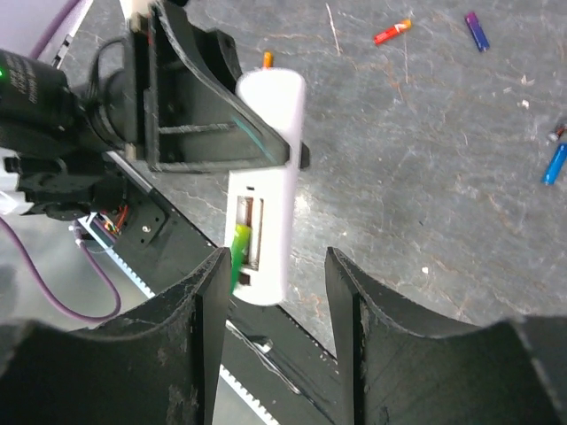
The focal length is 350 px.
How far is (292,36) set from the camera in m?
0.442

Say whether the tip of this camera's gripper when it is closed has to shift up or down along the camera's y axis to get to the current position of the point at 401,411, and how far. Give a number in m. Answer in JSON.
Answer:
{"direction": "down", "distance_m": 0.020}

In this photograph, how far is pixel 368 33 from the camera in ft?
1.348

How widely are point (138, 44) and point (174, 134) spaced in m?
0.061

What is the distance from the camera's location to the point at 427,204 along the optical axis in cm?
38.8

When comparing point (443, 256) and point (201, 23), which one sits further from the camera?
point (201, 23)

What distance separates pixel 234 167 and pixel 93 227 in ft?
1.453

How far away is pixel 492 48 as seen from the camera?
0.369 metres

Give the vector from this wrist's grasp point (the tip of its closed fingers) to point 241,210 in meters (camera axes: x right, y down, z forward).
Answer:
(-0.022, -0.020, 0.056)

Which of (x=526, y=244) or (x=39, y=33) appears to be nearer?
(x=526, y=244)

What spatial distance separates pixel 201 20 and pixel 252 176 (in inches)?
15.38

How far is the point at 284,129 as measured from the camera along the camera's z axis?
192 mm

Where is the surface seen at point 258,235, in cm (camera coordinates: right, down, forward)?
(-1.4, 1.3, 20.3)

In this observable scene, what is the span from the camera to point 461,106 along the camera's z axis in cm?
37.8

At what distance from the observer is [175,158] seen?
8.34 inches

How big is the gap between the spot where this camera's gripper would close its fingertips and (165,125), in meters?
0.115

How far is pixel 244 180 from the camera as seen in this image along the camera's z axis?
0.667ft

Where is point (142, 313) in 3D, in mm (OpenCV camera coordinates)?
(-33, 24, 81)

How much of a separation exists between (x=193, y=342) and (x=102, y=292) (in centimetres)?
53.0

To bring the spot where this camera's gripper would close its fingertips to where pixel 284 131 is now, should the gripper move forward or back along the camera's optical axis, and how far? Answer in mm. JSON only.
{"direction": "forward", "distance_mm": 43}

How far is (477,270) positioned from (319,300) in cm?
17.9

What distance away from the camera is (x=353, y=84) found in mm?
416

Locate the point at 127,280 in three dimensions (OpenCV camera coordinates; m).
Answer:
(-0.233, 0.101, 0.519)

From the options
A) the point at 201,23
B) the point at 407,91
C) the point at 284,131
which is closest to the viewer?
the point at 284,131

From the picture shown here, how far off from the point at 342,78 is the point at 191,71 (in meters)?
0.265

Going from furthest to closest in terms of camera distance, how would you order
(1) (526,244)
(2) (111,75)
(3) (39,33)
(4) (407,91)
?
(3) (39,33), (4) (407,91), (1) (526,244), (2) (111,75)

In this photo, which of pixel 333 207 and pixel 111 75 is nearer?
pixel 111 75
